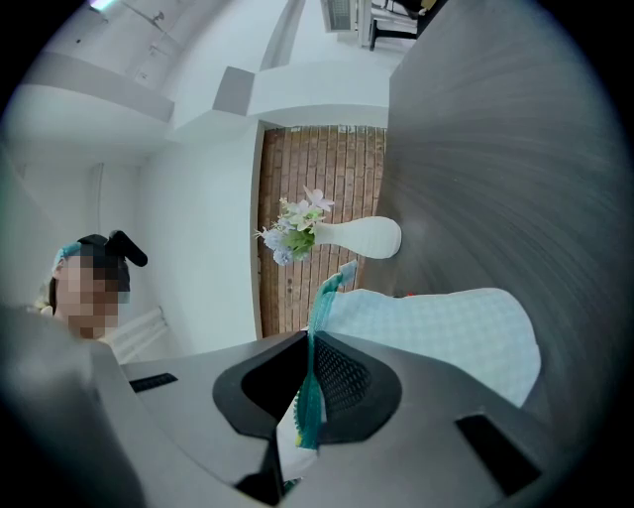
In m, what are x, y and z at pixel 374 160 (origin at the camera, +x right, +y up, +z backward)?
(0.379, 0.597, -0.784)

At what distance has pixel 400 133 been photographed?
281mm

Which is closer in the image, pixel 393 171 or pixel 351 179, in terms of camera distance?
pixel 393 171

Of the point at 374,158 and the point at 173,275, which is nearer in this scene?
the point at 374,158

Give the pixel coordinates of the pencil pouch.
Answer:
(436,333)

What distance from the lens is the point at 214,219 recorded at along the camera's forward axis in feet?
2.982

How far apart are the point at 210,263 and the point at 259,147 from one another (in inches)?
34.40

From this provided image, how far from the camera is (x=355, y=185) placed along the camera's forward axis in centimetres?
83.8

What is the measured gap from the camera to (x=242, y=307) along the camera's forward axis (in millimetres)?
1001

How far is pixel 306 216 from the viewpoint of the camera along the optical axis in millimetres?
294

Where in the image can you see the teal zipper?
(318, 297)

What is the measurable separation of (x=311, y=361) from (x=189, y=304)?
5.115ft

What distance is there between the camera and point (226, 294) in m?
1.004

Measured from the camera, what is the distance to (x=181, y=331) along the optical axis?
1.247 meters

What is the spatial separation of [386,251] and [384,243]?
0.89 inches

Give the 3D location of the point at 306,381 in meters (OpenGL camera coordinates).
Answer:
(-0.005, -0.098, -0.099)

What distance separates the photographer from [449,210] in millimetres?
156

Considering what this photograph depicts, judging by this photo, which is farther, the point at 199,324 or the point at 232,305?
the point at 199,324

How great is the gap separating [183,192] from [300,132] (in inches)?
39.57
